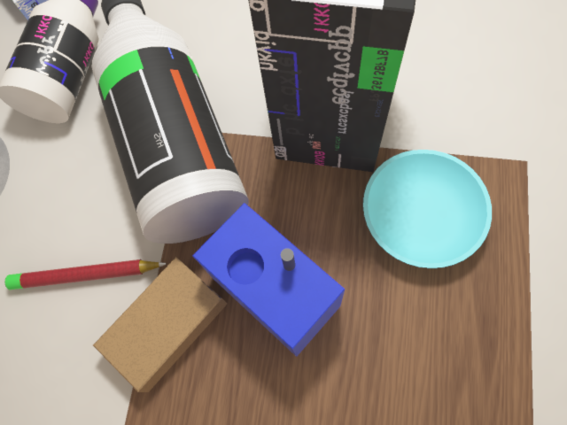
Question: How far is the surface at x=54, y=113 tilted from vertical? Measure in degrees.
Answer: 0

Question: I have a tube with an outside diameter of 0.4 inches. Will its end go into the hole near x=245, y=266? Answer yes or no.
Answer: yes

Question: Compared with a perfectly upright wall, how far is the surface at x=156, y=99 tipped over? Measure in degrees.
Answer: 83

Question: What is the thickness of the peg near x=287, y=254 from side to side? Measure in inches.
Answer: 0.3

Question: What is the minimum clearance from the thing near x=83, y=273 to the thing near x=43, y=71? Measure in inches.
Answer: 4.5

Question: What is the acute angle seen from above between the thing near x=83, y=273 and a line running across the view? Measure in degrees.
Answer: 6

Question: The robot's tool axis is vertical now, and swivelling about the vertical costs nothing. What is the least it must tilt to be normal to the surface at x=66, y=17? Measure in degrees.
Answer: 31

